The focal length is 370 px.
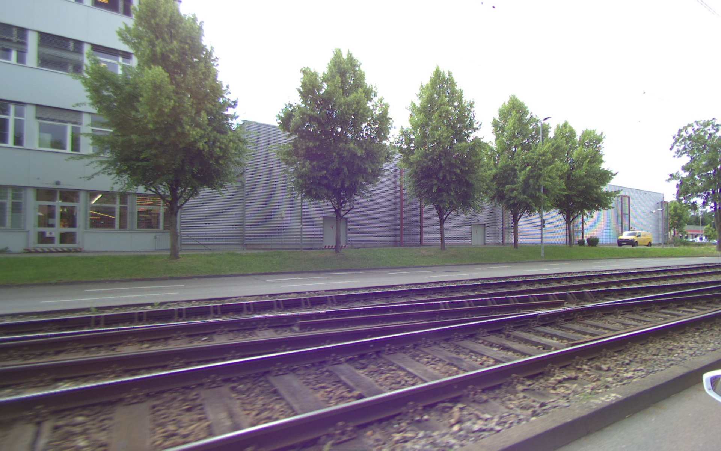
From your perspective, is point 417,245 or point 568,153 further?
point 568,153

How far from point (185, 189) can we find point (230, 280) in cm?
915

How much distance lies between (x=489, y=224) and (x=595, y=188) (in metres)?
10.9

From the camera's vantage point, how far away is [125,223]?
23.5 meters

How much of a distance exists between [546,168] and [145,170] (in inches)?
1141

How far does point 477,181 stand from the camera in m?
26.0

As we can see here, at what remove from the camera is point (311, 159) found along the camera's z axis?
2164 cm

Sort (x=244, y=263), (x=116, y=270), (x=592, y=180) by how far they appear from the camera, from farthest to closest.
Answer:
1. (x=592, y=180)
2. (x=244, y=263)
3. (x=116, y=270)

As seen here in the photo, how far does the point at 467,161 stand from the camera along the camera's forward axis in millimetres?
26177

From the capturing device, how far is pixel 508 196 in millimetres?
34839

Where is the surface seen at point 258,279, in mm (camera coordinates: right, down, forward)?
(-4115, 1945, 14527)

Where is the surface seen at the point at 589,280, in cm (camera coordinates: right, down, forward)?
(673, 150, 1102)

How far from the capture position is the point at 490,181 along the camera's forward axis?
100 ft

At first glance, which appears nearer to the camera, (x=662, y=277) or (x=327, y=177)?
(x=662, y=277)

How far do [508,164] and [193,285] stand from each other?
27.8 m

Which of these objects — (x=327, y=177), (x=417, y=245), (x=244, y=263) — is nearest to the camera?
(x=244, y=263)

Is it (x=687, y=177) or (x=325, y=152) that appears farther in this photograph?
(x=687, y=177)

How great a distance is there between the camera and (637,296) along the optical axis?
816cm

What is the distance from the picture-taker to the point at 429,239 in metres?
37.0

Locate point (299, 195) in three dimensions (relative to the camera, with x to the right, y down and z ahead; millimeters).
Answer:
(-4208, -2020, 24246)

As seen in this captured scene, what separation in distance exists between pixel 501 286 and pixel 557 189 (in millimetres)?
25336

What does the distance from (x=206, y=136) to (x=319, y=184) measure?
6.59 metres

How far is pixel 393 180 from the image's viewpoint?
114 feet
